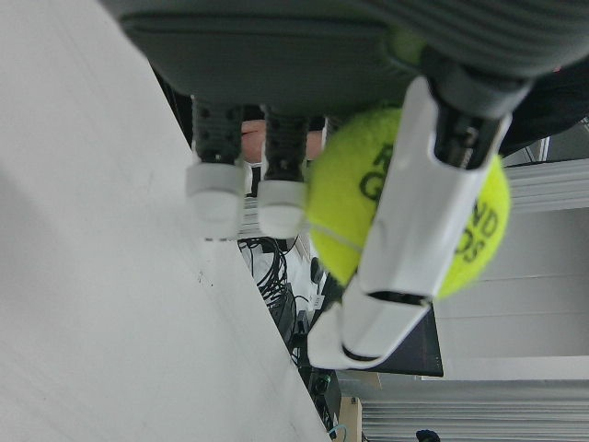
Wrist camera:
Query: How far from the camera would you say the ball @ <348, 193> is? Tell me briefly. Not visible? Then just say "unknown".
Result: The ball @ <348, 193> sits about 112 millimetres away.
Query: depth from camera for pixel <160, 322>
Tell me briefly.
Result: The camera is 521 millimetres from pixel <160, 322>.
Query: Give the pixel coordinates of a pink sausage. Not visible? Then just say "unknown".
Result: unknown
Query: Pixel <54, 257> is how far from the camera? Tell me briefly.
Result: It's 376 millimetres away.
